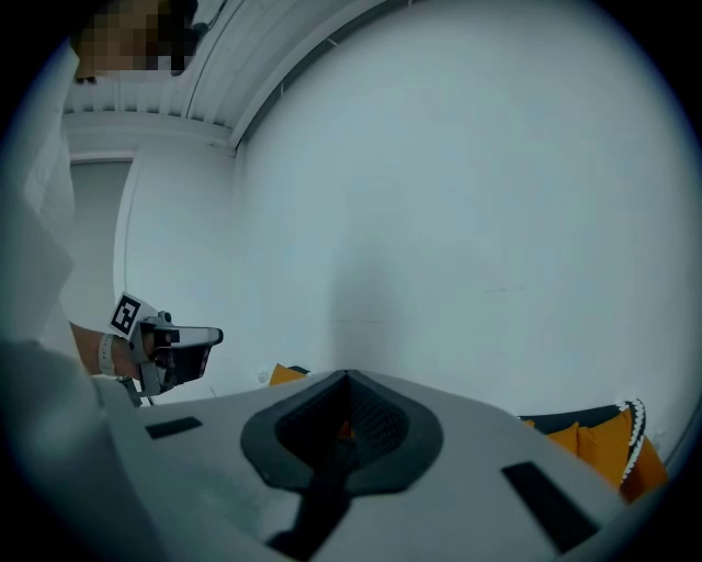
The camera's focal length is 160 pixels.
* **the surface at column 245, row 234 camera depth:** 111.4 centimeters.
* **the surface at column 452, row 142 camera depth:** 33.4 centimeters.
* **the surface at column 463, row 289 camera depth:** 37.0 centimeters.
* **the surface at column 427, row 377 camera depth:** 43.2 centimeters.
* **the surface at column 377, row 260 camera depth:** 51.6 centimeters.
* **the surface at column 428, row 351 camera depth:** 43.1 centimeters.
* **distance from camera to the surface at column 218, row 189:** 107.6 centimeters.
* **distance from the surface at column 463, row 289 to the surface at column 245, row 234:** 137.7 centimeters.
